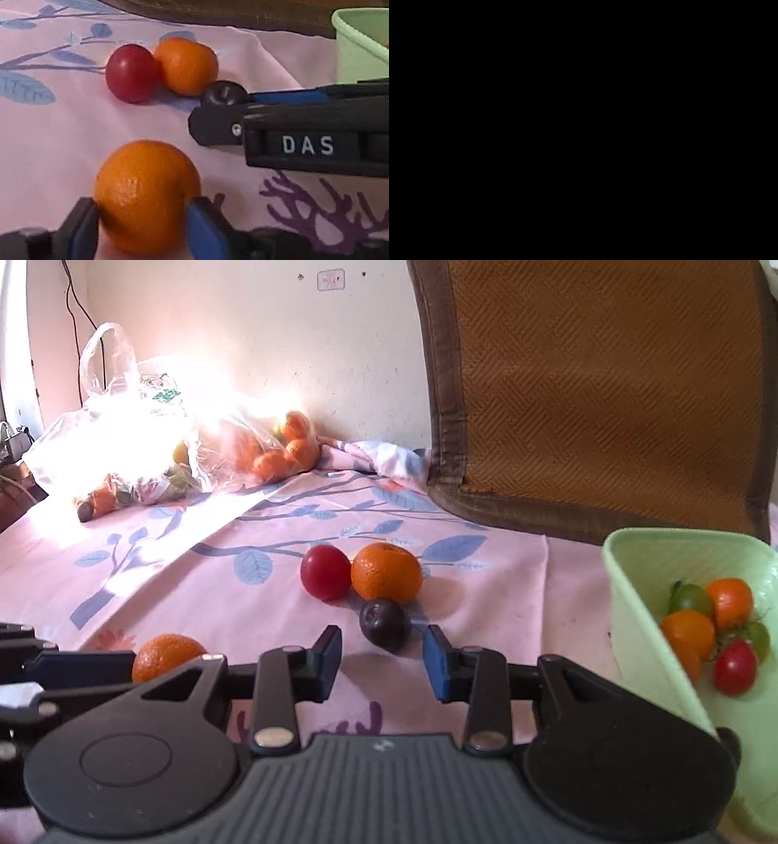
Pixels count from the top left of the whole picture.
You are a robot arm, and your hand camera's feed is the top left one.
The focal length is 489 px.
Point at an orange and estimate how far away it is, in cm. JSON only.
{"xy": [148, 206], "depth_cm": 14.7}
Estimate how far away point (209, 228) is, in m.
0.12
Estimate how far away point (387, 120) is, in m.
0.13
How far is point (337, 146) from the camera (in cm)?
14.6
